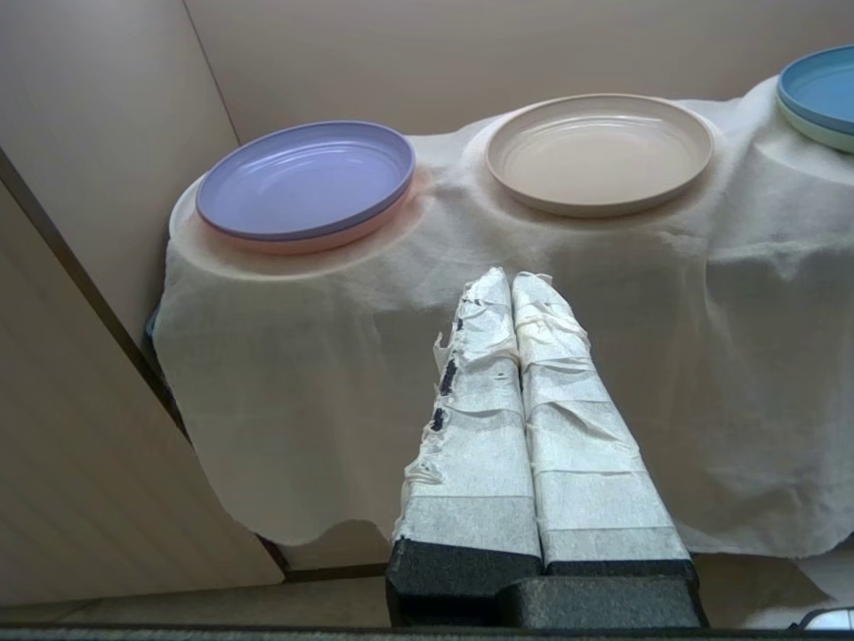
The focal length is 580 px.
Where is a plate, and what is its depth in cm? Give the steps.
Pixel: (597, 154)
Edges: (486, 155), (712, 155)
Span in the image = 712 - 486 = 226 px
True span ≈ 20.0 cm
Distance from the camera = focal length · true span / span in the image = 580 · 20.0 / 226 = 51.3 cm
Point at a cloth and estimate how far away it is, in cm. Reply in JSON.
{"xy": [802, 304], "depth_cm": 46.0}
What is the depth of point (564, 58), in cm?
68.2
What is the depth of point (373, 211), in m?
0.481
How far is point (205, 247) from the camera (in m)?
0.489
